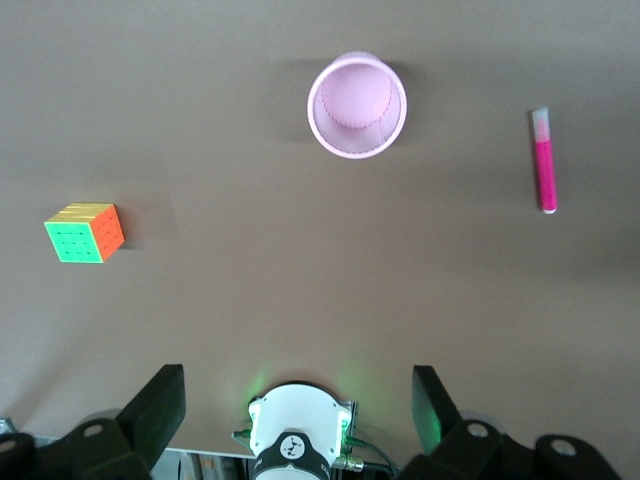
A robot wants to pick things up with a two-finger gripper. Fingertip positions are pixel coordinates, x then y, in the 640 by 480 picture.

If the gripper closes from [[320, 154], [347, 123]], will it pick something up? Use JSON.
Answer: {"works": true}

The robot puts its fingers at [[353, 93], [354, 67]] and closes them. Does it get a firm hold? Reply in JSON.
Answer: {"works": false, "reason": "too_narrow"}

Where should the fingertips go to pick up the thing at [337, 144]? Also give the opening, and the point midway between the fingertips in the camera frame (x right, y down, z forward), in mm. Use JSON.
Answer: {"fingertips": [[378, 114], [411, 126]], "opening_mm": 35, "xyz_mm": [71, -122, 380]}

